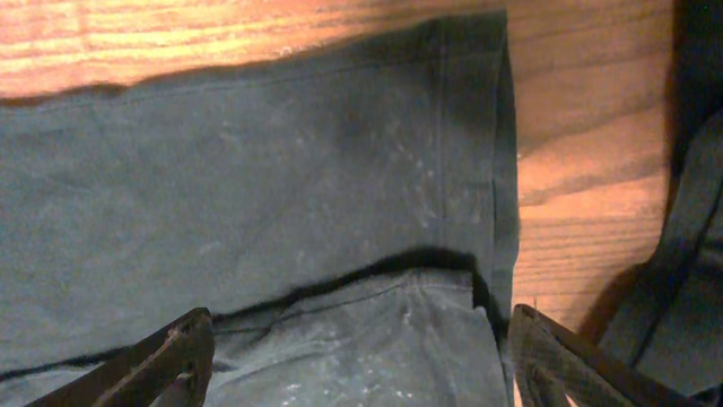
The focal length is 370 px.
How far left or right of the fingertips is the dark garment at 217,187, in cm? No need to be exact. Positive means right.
-6
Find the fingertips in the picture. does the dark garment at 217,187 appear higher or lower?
higher
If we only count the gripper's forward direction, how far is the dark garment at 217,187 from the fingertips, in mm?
83
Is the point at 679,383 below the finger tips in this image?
yes
